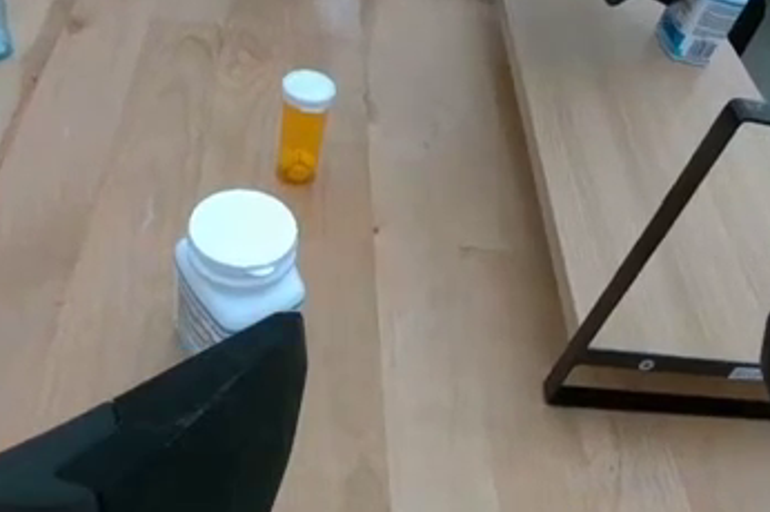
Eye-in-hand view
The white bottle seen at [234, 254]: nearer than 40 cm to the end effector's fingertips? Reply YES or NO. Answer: YES
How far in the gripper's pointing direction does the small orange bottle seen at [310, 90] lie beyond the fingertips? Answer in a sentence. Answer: For the fingertips to be even with the small orange bottle seen at [310, 90], the arm must advance 26.7 cm.
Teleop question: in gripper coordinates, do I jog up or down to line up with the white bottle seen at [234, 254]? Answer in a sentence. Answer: In the end effector's frame, pointing straight at the white bottle seen at [234, 254] requires the gripper to move down.
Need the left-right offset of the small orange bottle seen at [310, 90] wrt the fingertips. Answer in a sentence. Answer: In the left-right direction, the small orange bottle seen at [310, 90] is displaced from the claw by 8.9 cm left.
